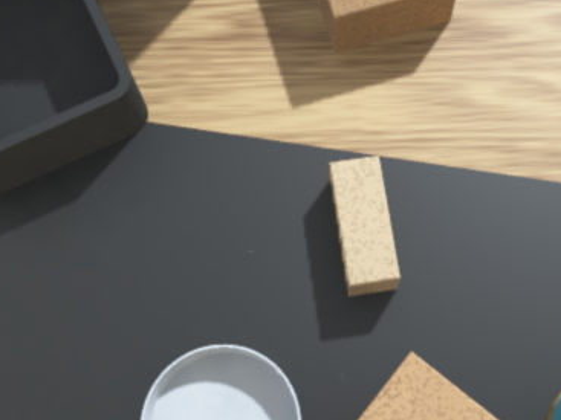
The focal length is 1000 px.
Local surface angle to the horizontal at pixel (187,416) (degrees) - 0 degrees
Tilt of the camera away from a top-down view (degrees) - 16 degrees
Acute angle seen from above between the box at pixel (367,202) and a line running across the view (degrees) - 82 degrees
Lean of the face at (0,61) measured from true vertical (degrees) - 90 degrees
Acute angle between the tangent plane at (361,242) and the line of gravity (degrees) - 90 degrees
